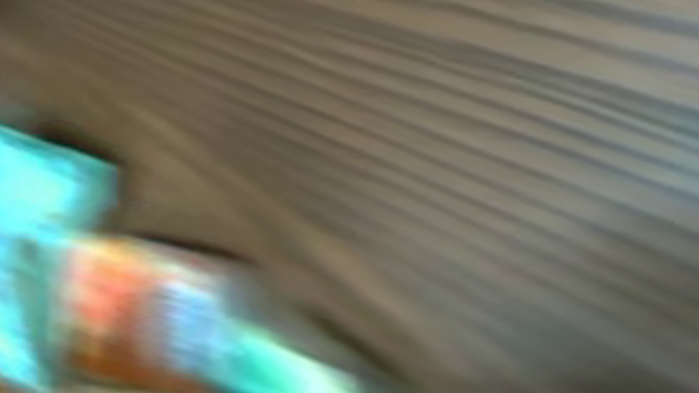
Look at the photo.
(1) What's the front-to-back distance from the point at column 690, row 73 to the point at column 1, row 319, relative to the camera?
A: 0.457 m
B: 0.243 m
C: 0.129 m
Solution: C: 0.129 m
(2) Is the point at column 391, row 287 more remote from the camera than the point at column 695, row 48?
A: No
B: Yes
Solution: B: Yes
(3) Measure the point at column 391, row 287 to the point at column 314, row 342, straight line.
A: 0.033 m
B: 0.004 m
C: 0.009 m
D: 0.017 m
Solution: A: 0.033 m
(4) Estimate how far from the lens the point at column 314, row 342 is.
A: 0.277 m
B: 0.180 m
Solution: A: 0.277 m
